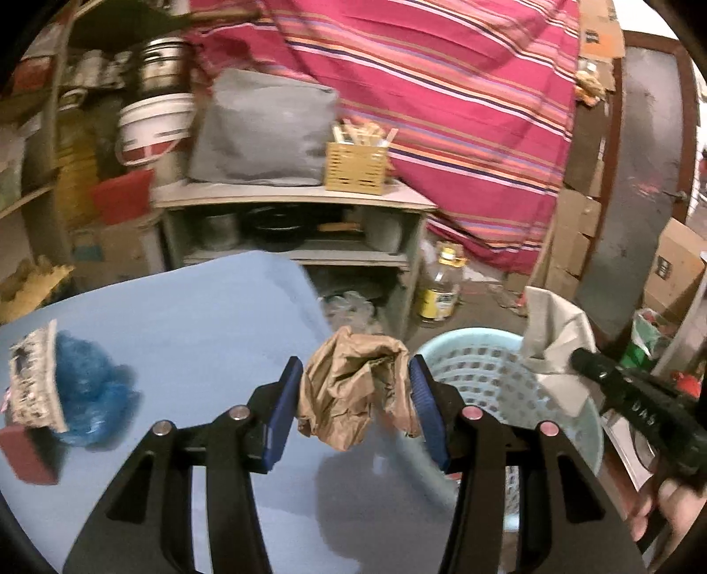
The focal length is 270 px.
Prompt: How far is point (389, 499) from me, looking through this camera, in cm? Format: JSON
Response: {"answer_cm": 15.9}

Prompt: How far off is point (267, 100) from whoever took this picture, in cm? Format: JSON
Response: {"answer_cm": 57.7}

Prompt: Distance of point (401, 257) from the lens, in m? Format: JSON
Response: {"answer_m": 0.821}

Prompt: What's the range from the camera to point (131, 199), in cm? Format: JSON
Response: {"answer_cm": 53.7}

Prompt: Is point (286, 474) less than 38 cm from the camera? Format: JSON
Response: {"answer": true}

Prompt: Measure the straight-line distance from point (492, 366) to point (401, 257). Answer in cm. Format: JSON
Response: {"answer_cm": 53.4}

